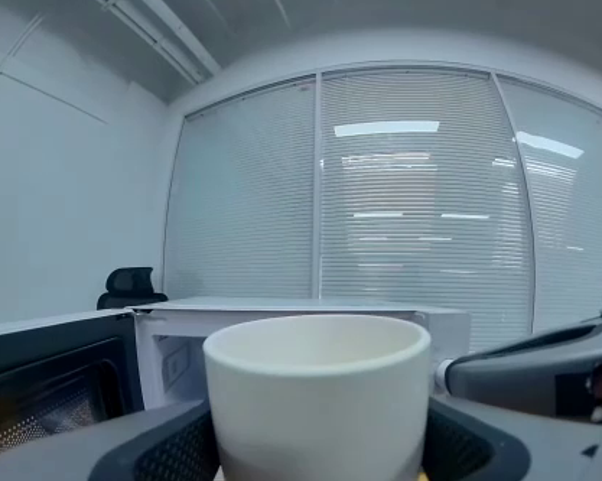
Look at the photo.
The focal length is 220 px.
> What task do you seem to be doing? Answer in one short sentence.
I seem to be putting a cup into an open microwave or taking it out.
> please estimate depth for the spot at column 153, row 383
(Unit: cm) Just the number.
19.9
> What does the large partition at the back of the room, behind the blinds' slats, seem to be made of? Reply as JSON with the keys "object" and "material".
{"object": "partition", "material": "glass"}
> Tell me the distance between the cup at column 316, row 423 and the spot at column 211, row 252. (Unit: cm) Just the number.
141.6
> i need the depth for the cup at column 316, row 423
(Unit: cm) Just the number.
4.6
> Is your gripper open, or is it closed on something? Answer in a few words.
Closed on a cup
